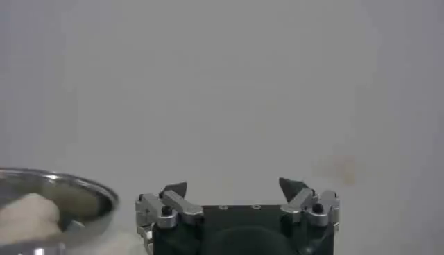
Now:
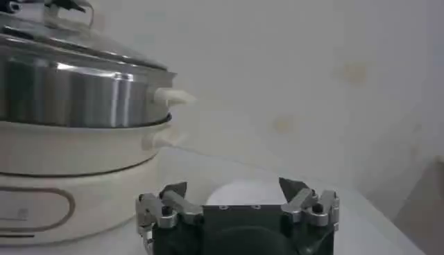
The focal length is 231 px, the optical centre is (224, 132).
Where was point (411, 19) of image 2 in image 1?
[394, 114]
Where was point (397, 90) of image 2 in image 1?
[395, 189]
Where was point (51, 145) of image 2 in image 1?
out of view
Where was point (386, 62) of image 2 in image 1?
[377, 157]
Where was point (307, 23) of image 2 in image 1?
[285, 119]
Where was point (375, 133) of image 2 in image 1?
[380, 241]
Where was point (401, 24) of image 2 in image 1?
[384, 118]
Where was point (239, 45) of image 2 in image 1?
[213, 143]
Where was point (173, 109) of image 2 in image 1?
hidden
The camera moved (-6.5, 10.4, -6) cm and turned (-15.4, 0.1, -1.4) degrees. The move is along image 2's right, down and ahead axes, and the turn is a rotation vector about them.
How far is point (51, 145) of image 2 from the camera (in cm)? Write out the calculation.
Same point in image 1: out of view, so can't triangulate
Depth by eye ~ 22.7 cm
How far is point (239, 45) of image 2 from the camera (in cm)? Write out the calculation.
Same point in image 1: (213, 143)
Lens distortion: small
Without the rotation = (213, 143) rotated by (15.4, -0.1, 1.4) degrees = (213, 80)
Parallax in y = 80 - 45 = 35 px
Pixels from centre = 80 - 132 = -52 px
Depth = (focal length * move down - pixels from centre * move ahead) / parallax = (231 * 10.4 - (-52) * (-6)) / 35 = (2402.4 - 312) / 35 = 2090.4 / 35 = 59.7 cm
